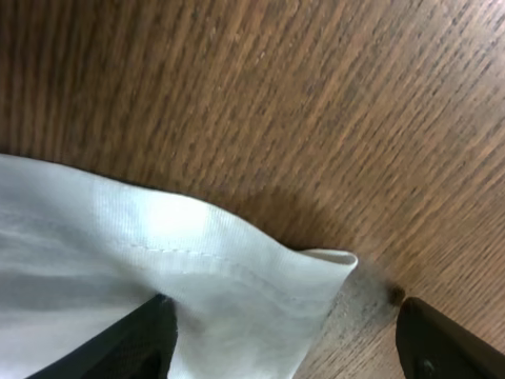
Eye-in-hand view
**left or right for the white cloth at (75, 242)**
Left.

